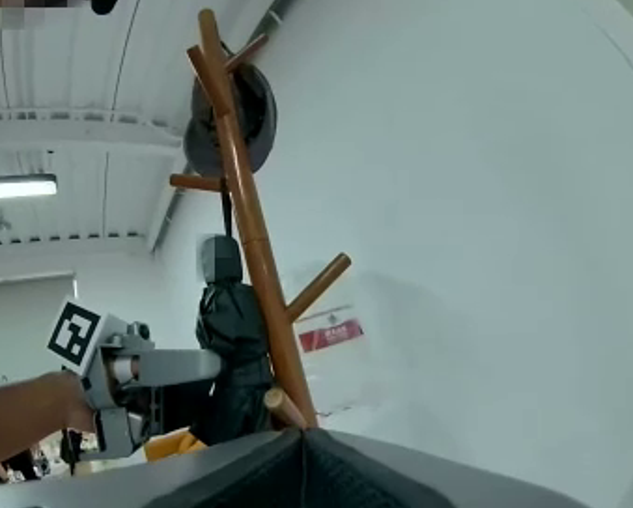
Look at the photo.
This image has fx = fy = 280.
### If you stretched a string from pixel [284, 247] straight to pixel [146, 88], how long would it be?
Estimated: 152.0 cm.

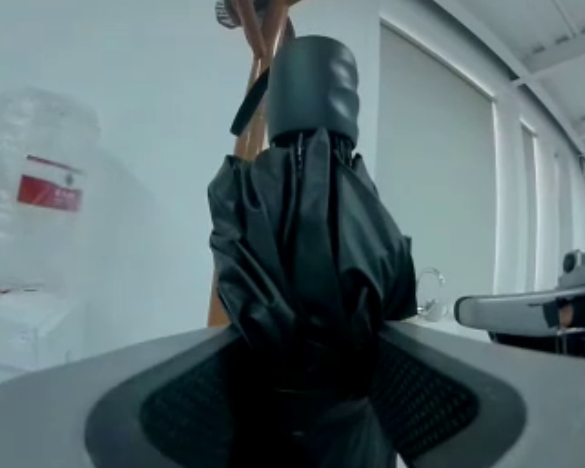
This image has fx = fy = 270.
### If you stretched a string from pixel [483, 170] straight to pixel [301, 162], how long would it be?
Estimated: 228.2 cm.

